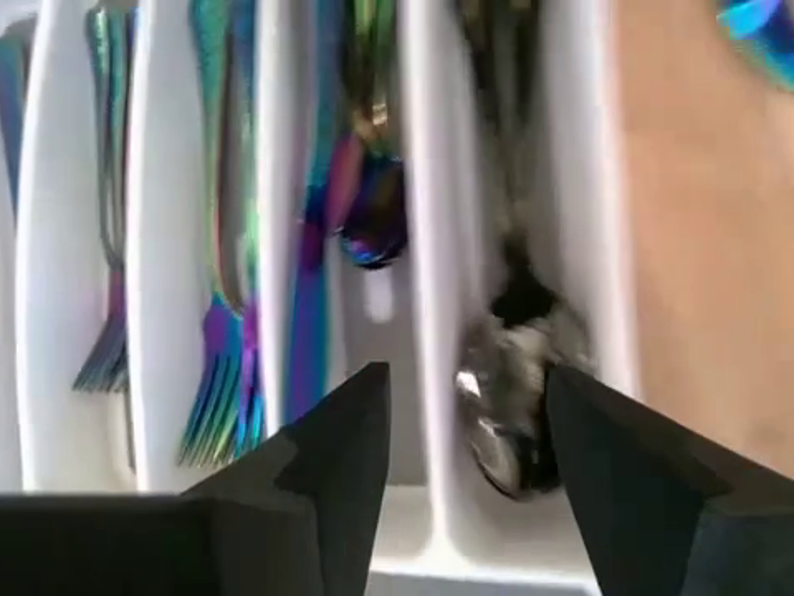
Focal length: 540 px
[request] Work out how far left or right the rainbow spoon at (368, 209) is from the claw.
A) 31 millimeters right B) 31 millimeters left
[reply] B)
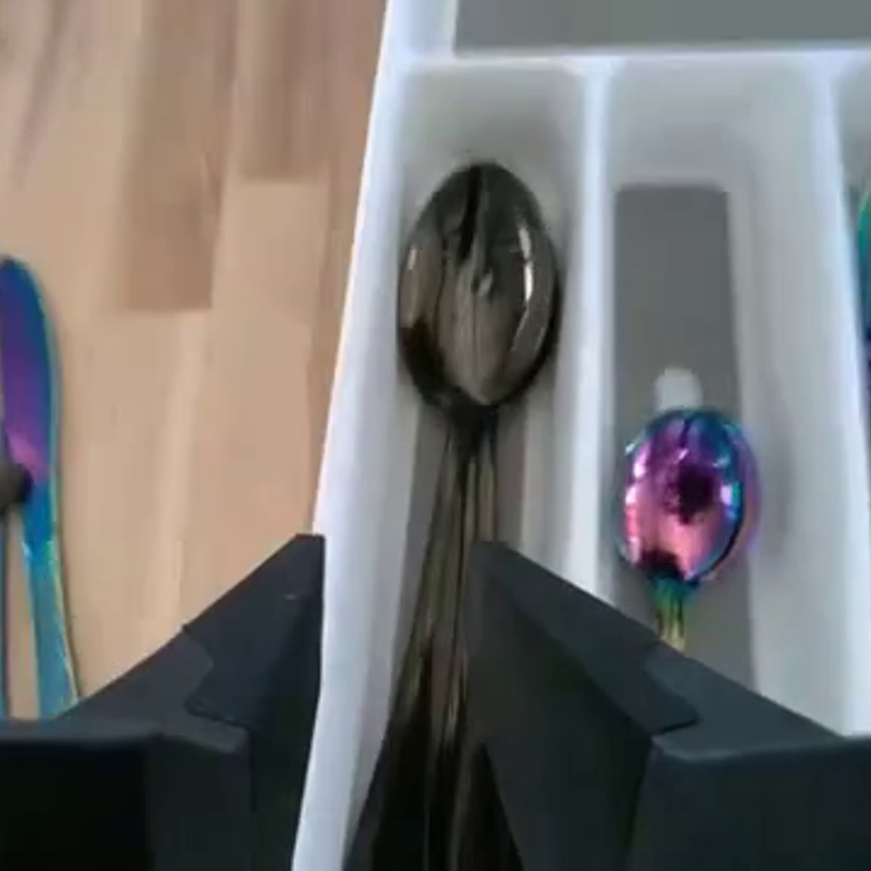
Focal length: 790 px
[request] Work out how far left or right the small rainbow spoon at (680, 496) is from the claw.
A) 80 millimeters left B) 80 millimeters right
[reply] B)
